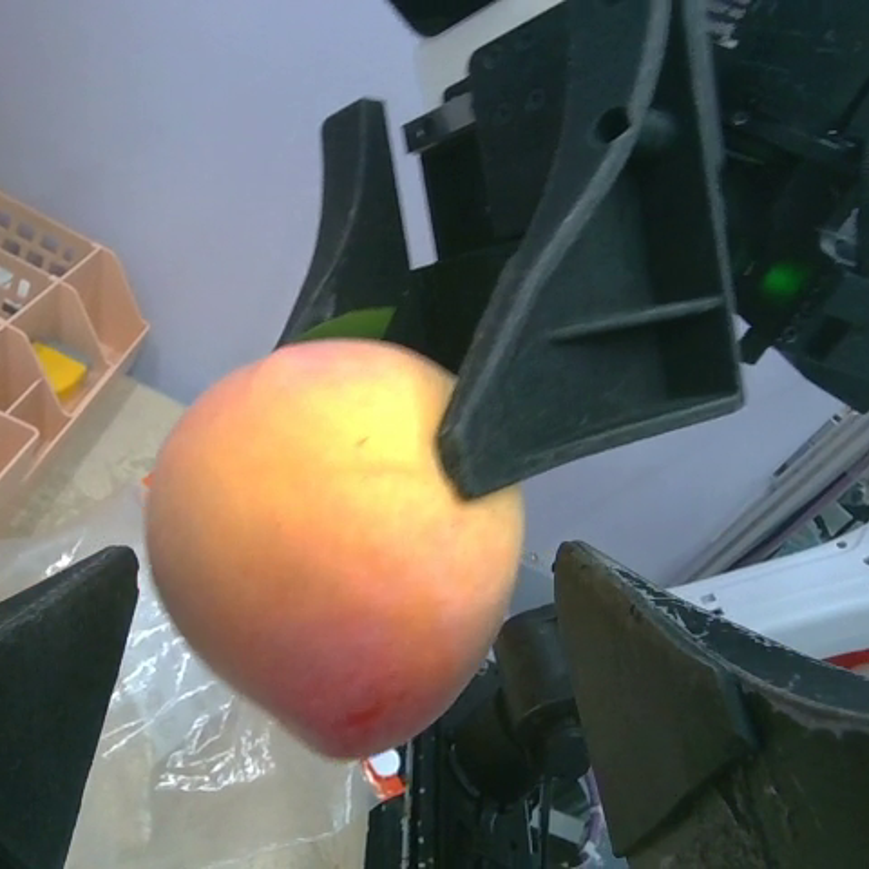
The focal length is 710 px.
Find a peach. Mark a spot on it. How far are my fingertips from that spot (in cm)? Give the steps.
Where the fingertips would meet: at (343, 559), depth ~ 14.8 cm
Peach: at (330, 574), depth ~ 11.0 cm
Forward = object depth - fingertip depth = 11.0 - 14.8 = -3.8 cm
Right of the fingertips ~ 0.0 cm
Down from the fingertips ~ -0.4 cm
Straight-line distance = sqrt(forward**2 + right**2 + down**2) = sqrt((-3.8)**2 + 0.0**2 + (-0.4)**2) = 3.8 cm
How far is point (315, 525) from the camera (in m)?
0.111
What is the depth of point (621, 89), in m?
0.140
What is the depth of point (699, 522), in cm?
73.6
